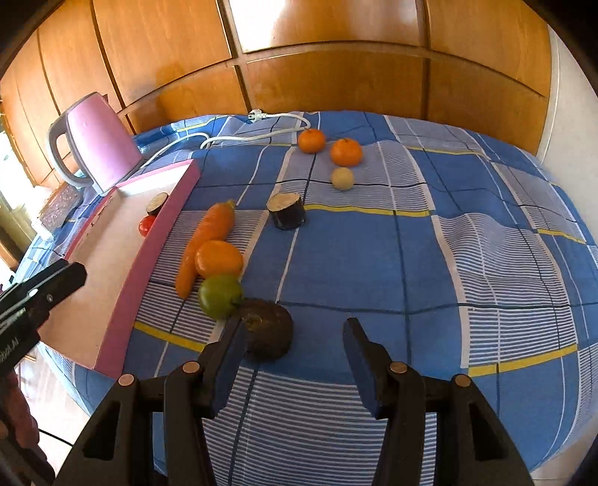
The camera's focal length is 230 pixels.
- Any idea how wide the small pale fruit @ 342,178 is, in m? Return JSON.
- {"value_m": 0.025}
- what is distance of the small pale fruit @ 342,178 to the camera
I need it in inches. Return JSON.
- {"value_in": 9.0}
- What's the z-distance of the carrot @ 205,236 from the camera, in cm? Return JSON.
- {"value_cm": 19.2}
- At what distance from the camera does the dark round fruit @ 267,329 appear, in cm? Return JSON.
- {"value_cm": 12.9}
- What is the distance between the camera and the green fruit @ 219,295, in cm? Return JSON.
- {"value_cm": 14.6}
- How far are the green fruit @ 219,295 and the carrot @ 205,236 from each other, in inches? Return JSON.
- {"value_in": 2.8}
